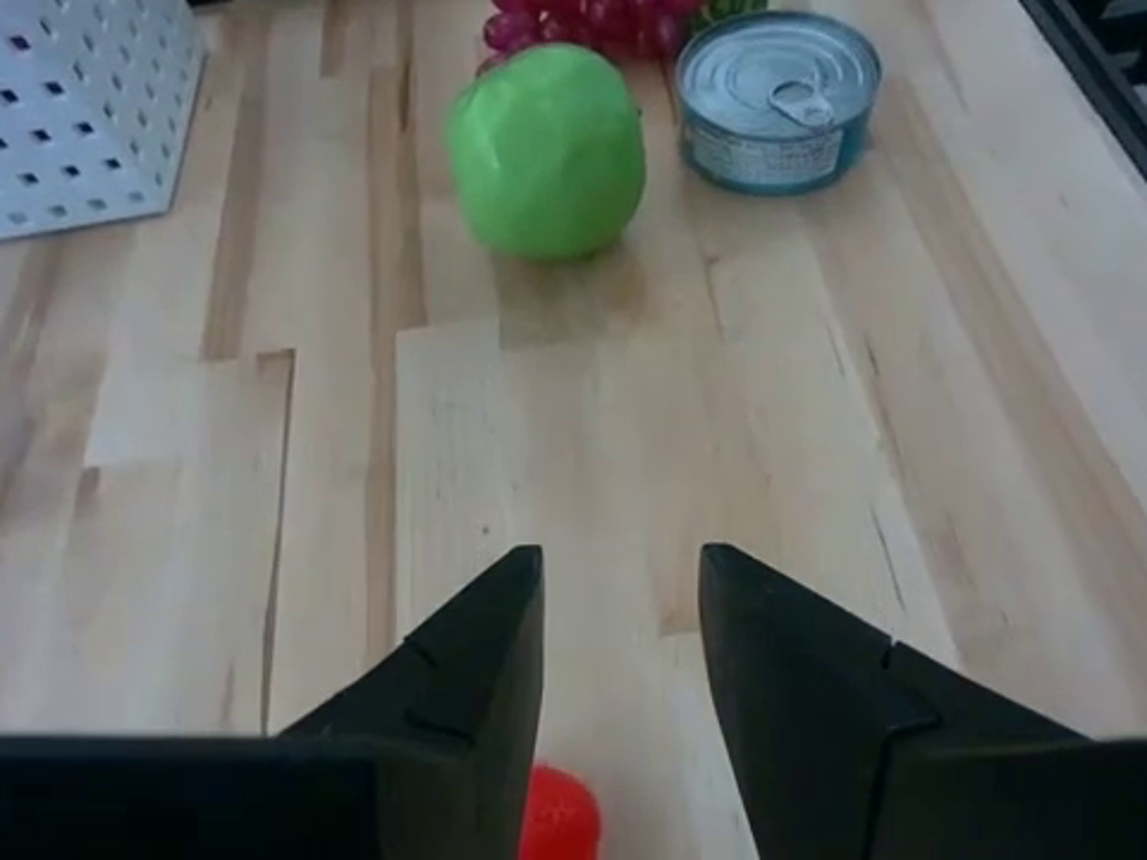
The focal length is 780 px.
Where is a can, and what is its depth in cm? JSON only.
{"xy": [777, 72], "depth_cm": 33.3}
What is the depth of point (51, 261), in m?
0.37
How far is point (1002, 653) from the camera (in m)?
0.23
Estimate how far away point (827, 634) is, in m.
0.08
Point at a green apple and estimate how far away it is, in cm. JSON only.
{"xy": [543, 130], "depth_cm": 27.6}
